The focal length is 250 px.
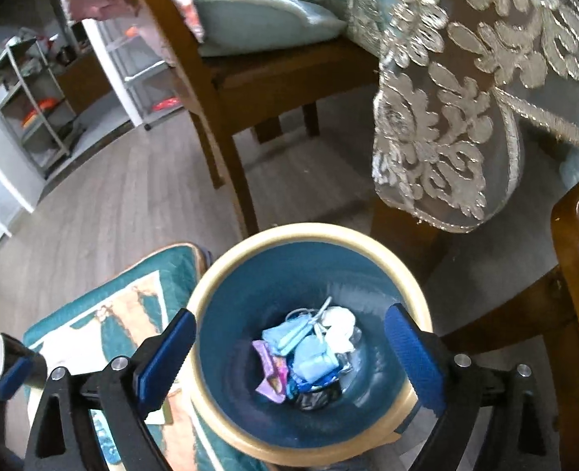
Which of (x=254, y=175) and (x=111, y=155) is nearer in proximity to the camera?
(x=254, y=175)

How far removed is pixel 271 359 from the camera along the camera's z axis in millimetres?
363

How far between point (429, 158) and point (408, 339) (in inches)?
5.78

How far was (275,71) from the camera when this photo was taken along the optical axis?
0.270m

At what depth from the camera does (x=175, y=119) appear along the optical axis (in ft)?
3.745

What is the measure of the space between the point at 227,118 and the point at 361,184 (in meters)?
0.468

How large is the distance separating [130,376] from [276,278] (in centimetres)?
28.5

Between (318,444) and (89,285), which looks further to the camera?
(89,285)

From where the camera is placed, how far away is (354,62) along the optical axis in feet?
0.952

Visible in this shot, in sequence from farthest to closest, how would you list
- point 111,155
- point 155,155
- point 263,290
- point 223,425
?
point 111,155
point 155,155
point 263,290
point 223,425

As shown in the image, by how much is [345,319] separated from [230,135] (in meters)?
0.339

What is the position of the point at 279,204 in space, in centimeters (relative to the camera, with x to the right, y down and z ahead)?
(-2.8, -8.4, 67.7)

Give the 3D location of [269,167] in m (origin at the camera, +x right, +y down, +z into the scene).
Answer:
(-0.061, -0.212, 0.767)

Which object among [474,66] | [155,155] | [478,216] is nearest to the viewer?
[474,66]

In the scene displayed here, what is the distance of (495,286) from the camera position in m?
0.444

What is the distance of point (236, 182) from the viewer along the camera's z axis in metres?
0.387

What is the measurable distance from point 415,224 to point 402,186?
4.8cm

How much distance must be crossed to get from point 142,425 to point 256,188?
2.332ft

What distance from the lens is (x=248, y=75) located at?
26.4 cm

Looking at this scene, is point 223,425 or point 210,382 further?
point 210,382

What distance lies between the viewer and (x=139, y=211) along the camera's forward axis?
77.4 cm

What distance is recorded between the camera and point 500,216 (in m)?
0.537

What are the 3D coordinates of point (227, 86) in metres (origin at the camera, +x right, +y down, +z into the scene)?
(-0.076, -0.183, 0.263)
